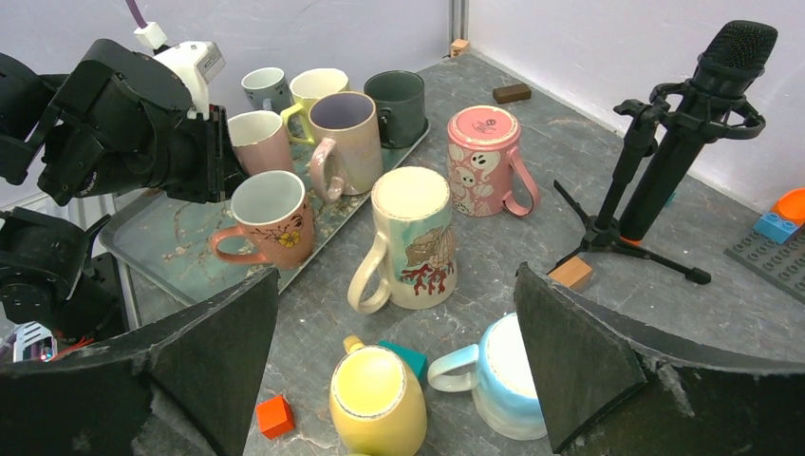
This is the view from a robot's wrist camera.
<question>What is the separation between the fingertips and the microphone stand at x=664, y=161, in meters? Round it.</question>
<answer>0.38 meters, roughly.</answer>
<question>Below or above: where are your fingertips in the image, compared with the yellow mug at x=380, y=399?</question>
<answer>In the image, the fingertips are above the yellow mug at x=380, y=399.</answer>
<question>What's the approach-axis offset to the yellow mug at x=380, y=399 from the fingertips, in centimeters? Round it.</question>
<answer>Still 1 centimeter.</answer>
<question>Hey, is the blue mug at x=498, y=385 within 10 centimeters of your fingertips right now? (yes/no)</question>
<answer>no</answer>
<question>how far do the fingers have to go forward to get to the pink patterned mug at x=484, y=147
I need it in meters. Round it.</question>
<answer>Approximately 0.28 meters.</answer>
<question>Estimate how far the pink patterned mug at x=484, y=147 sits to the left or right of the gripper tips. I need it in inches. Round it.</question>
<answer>Probably 4 inches to the right.</answer>
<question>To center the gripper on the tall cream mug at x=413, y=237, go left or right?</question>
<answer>Confirmed: right.</answer>
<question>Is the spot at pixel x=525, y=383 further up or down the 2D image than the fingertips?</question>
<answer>The spot at pixel x=525, y=383 is further down in the 2D image.</answer>
